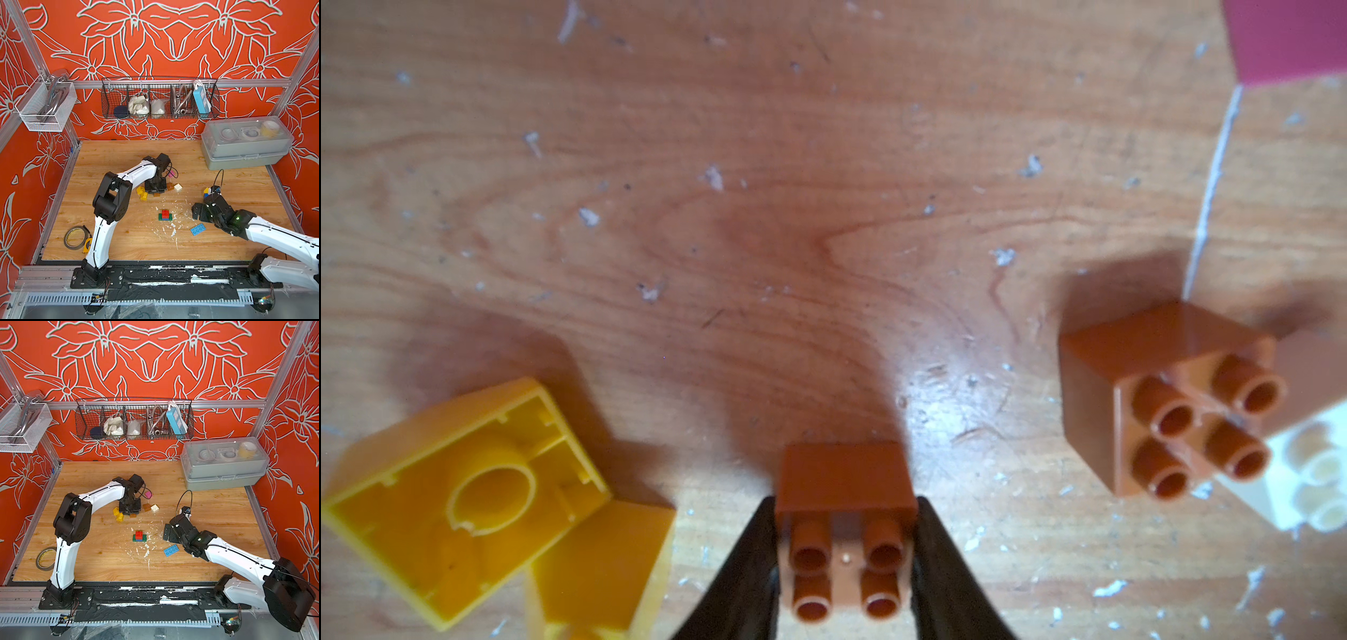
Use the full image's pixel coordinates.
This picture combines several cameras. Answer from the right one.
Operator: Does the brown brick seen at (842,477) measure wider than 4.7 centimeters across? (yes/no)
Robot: No.
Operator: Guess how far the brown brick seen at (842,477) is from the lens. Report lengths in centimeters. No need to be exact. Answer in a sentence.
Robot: The depth of the brown brick seen at (842,477) is 9 centimeters.
